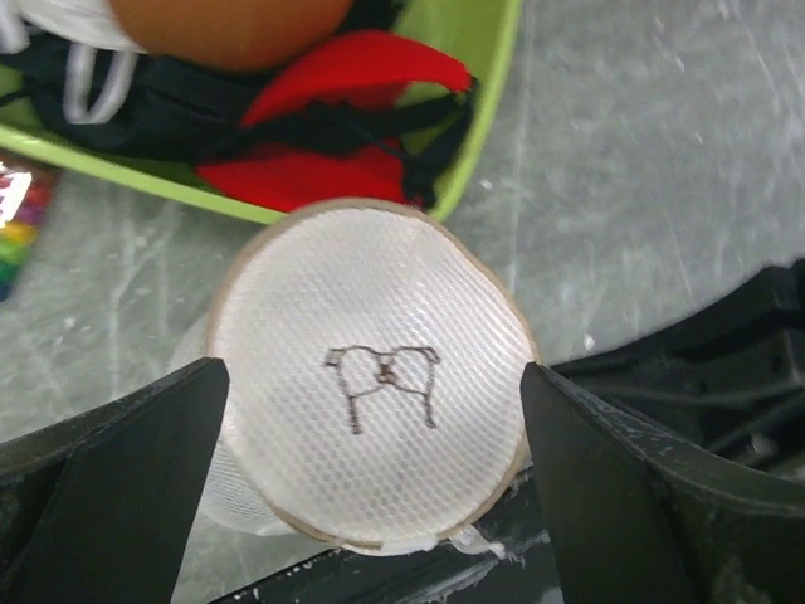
The gripper's remaining advance to be level with the glossy green bin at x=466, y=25 is 12.3 inches.
The glossy green bin is positioned to the gripper's right.
